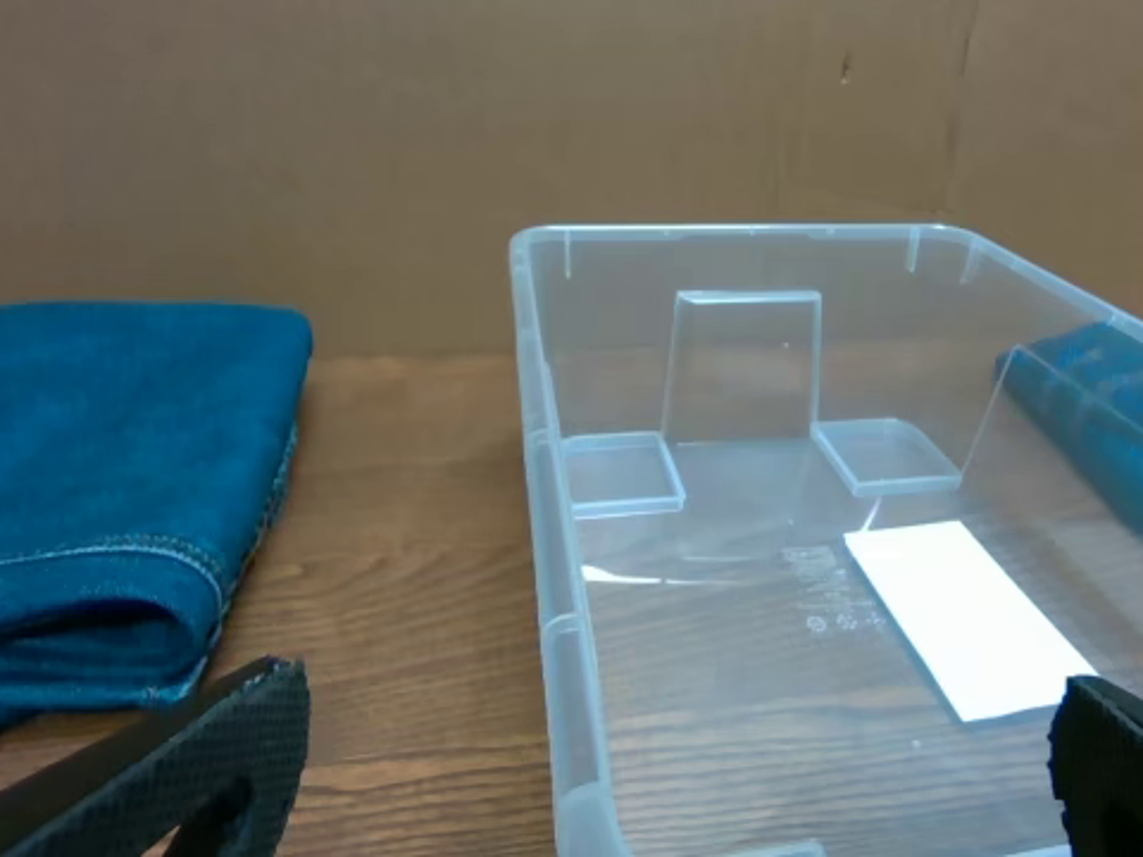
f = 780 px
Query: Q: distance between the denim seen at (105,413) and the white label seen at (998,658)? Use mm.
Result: About 444 millimeters
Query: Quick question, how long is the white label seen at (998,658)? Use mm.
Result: About 118 millimeters
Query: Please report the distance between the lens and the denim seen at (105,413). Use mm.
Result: About 384 millimeters
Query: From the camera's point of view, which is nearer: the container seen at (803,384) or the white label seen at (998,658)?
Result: The white label
